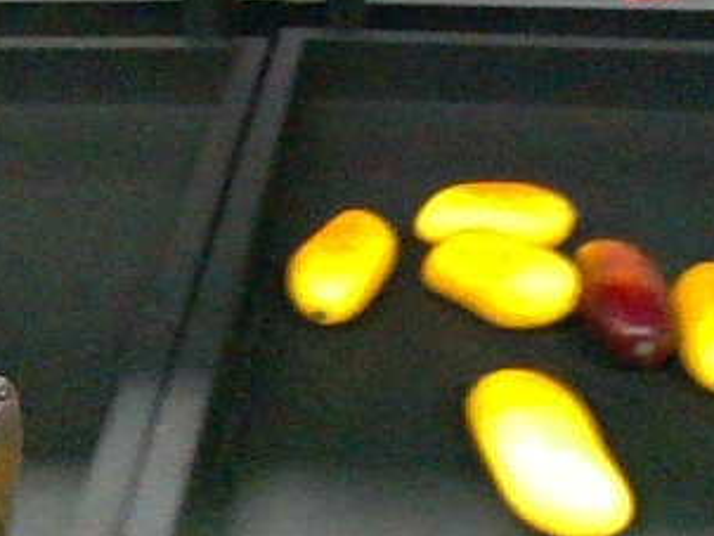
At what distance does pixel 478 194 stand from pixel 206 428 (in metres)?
0.331

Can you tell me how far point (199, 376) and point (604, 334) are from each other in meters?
0.289

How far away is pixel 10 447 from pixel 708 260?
740 millimetres

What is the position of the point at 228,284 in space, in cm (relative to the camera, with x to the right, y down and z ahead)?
(-8.7, 1.1, 63.5)

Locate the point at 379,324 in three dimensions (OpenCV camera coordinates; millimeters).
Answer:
(16, 42, 709)

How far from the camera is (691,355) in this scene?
65.4 cm

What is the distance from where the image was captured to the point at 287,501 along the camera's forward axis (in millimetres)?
585

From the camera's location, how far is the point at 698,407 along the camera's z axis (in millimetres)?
644

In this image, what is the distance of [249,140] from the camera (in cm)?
79.2

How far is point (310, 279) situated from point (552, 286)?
0.175m

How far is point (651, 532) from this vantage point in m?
0.564

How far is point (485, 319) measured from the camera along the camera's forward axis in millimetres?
714

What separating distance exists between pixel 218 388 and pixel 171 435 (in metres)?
0.063

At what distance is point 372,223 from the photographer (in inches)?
29.81

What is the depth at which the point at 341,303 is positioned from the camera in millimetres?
696

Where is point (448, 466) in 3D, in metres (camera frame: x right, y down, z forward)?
(0.057, 0.125, 0.606)

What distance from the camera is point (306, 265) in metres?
0.716
